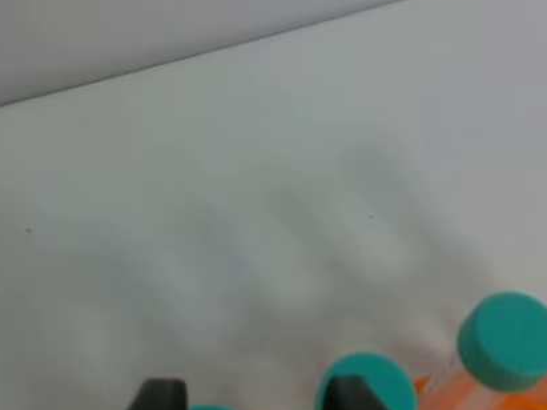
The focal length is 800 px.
The camera sees pixel column 81, row 55 at a depth of 15.2 in.
The camera sees pixel column 346, row 254 at a depth of 13.8 in.
The picture puts pixel column 71, row 325 at a depth of 12.2 in.
Pixel column 405, row 212 is at a depth of 14.4 in.
From the lens, pixel column 49, row 377 is about 11.7 in away.
The range from the camera to pixel column 373, row 218 is 14.3 in.
Taking depth into account, pixel column 71, row 325 and pixel column 81, row 55 are 5.5 in apart.
The estimated depth of pixel column 402, row 35 from the camera is 16.8 in.
